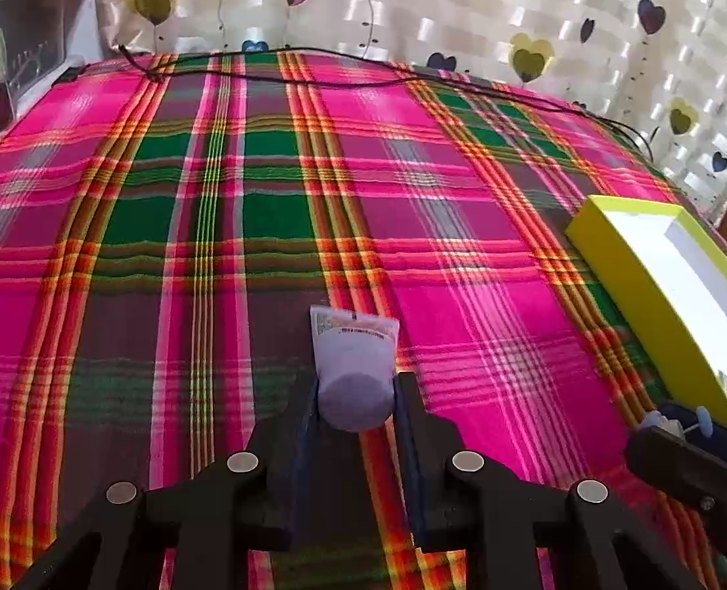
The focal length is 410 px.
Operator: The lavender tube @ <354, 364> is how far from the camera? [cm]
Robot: Depth: 11.8 centimeters.
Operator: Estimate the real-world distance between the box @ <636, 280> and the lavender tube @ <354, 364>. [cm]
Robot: Around 18.5 centimeters, point to point.
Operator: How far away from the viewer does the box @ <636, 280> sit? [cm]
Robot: The box @ <636, 280> sits about 20.0 centimeters away.
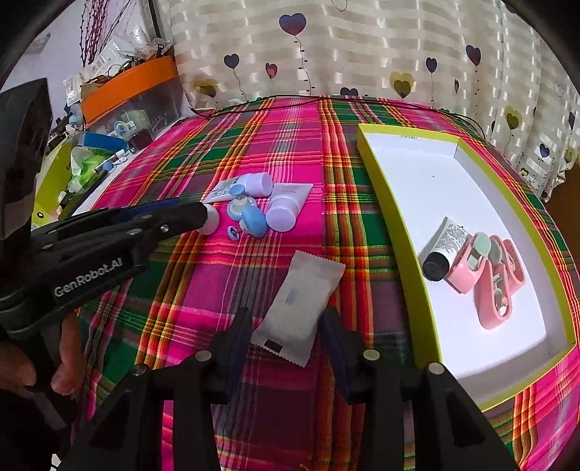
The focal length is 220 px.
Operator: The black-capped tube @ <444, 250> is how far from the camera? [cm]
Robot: Depth: 12.1 centimeters.
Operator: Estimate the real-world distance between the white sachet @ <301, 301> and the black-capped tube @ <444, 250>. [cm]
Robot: Around 10.1 centimeters, point to point.
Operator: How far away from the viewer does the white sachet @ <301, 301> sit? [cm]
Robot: The white sachet @ <301, 301> sits about 13.1 centimeters away.
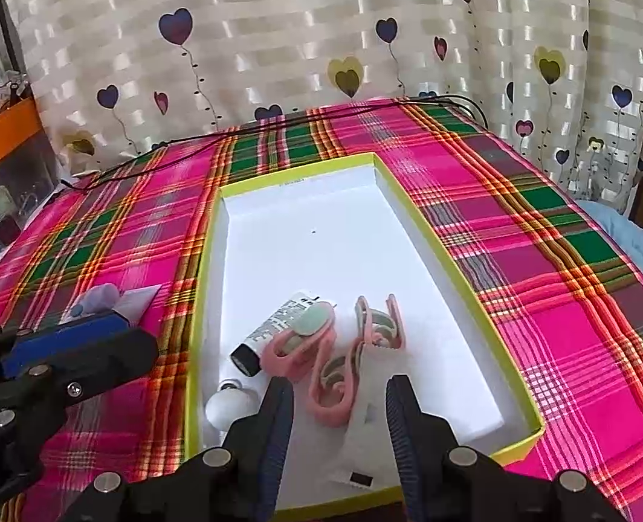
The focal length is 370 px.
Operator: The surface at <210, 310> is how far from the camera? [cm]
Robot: Depth: 23.1 centimeters.
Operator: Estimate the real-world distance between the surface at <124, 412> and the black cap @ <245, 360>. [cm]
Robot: Around 9.4 centimeters, point to point.
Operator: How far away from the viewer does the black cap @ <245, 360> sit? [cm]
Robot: The black cap @ <245, 360> sits about 19.9 centimeters away.
